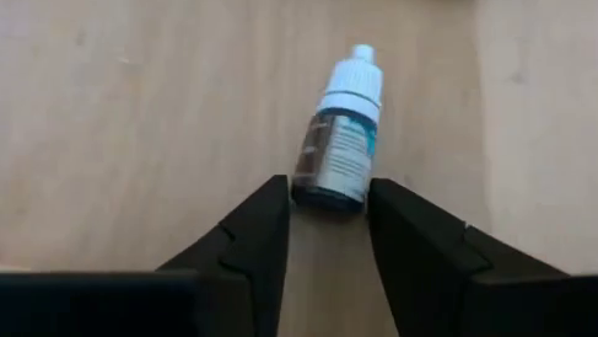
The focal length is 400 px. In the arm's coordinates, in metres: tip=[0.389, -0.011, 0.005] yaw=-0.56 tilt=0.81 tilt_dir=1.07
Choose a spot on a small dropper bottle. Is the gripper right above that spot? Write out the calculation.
Small dropper bottle: pixel (341, 150)
Going straight down, the gripper lands at: (326, 189)
Offset right in the image ≈ 0.003 m
Offset up in the image ≈ 0.006 m
Image right, in the arm's axes = (cos(yaw), sin(yaw)) = (cos(-0.56), sin(-0.56)) = (0.847, -0.531)
Image up, in the arm's axes = (-sin(yaw), cos(yaw)) = (0.531, 0.847)
Move = offset right × image right + offset up × image up = 0.003 × (0.847, -0.531) + 0.006 × (0.531, 0.847) = (0.006, 0.003) m
Goal = tip + move = (0.389, -0.011) + (0.006, 0.003) = (0.395, -0.008) m
Distance to move = √(0.006² + 0.003²) = 0.007 m
Lined up (within 0.02 m)? 0.007 < 0.02, so yes
